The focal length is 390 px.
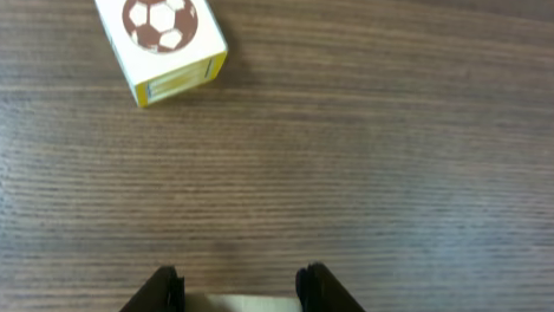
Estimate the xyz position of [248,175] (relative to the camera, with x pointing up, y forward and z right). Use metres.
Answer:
(-0.007, 0.140, -0.011)

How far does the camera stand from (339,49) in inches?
6.11

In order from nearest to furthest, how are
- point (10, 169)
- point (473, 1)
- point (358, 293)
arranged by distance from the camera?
1. point (10, 169)
2. point (358, 293)
3. point (473, 1)

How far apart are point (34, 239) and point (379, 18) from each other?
0.154m

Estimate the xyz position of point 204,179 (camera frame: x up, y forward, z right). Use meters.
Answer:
(-0.008, 0.135, -0.026)

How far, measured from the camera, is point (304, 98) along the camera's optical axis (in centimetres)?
14.9

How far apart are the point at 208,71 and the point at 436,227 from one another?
10.8cm

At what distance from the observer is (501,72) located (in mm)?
176

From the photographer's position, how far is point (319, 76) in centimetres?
15.2

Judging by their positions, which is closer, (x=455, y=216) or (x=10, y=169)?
(x=10, y=169)

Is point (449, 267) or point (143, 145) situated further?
point (449, 267)

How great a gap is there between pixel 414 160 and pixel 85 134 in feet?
0.410

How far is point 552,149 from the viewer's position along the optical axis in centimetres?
17.9

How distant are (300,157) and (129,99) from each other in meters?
0.066

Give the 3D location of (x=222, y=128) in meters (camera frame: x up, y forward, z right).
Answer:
(0.010, 0.139, -0.020)

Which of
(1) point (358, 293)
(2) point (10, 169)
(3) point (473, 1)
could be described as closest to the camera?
(2) point (10, 169)

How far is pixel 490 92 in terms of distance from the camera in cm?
17.4

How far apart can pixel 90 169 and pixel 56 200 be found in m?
0.015

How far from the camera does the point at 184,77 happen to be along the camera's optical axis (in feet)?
0.391

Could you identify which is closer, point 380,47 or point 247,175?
point 247,175

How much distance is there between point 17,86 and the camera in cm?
12.0

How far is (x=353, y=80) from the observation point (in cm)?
15.6

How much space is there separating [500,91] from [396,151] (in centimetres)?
5.9
